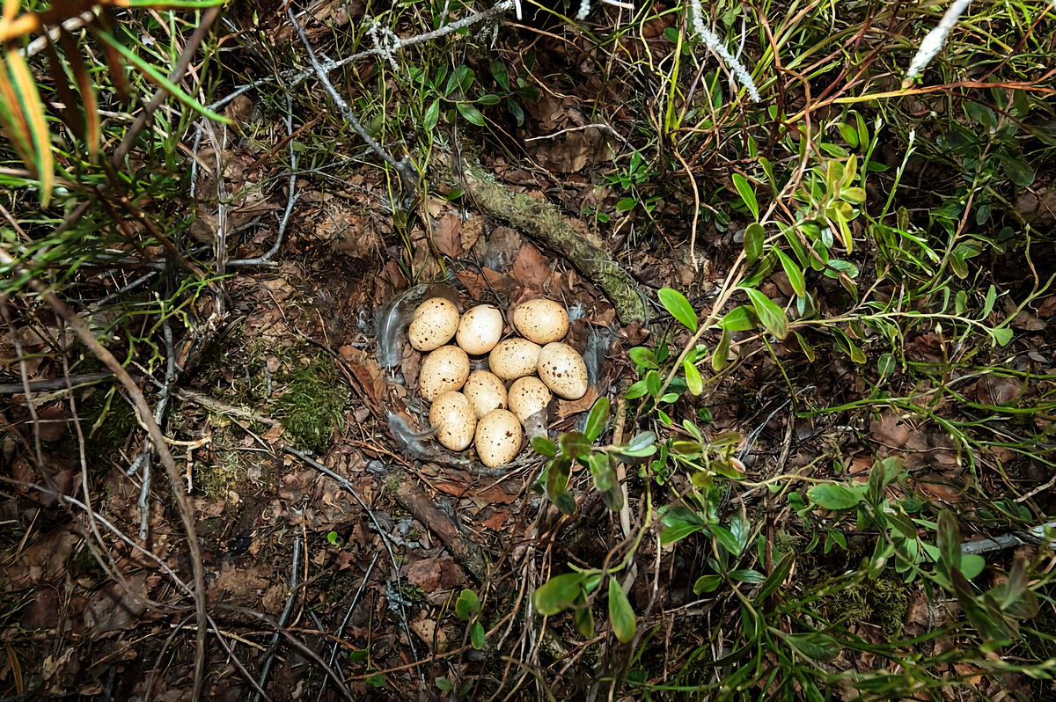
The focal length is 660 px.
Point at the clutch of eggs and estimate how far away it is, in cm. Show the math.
Position in the image: (507, 363)
Edge pixels: (418, 386), (579, 354)
Apparent size = sqrt((579 - 418)**2 + (386 - 354)**2) = 164 px
Actual size ~ 14.1 cm
Depth = focal length * actual size / apparent size = 660 * 14.1 / 164 = 56.7 cm
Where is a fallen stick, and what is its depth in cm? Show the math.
Position in the image: (555, 238)
Edge pixels: (439, 158), (650, 310)
Apparent size = sqrt((650 - 439)**2 + (310 - 158)**2) = 260 px
Actual size ~ 22.0 cm
Depth = focal length * actual size / apparent size = 660 * 22.0 / 260 = 55.8 cm
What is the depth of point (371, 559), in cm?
45.8
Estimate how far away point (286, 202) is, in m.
0.504
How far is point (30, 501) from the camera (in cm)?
41.7
